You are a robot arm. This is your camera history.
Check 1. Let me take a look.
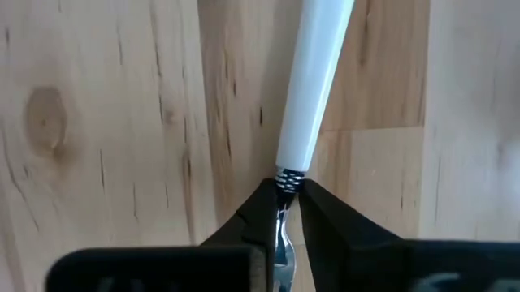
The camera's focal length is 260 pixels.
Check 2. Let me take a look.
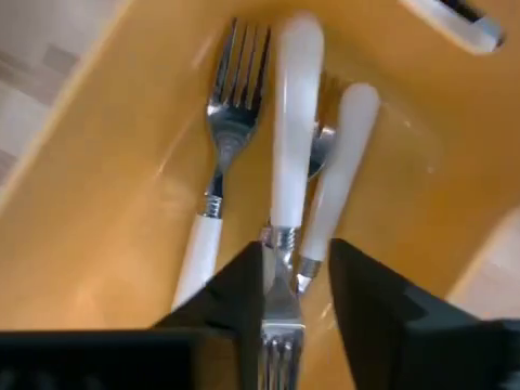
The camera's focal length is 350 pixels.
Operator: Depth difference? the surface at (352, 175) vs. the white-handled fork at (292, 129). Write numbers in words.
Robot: thirty-two millimetres
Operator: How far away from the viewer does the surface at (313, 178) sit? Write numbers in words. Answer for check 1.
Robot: one hundred five millimetres
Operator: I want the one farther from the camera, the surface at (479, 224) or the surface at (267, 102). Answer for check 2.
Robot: the surface at (267, 102)
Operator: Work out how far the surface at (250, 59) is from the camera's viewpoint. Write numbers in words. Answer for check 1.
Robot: ninety-six millimetres
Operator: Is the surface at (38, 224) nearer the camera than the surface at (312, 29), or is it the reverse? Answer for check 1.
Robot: the surface at (312, 29)
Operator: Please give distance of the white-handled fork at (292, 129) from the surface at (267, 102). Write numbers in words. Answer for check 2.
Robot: forty-three millimetres
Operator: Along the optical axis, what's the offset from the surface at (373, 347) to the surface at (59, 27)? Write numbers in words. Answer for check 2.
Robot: ninety-four millimetres
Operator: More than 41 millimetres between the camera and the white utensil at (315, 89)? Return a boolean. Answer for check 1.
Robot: true
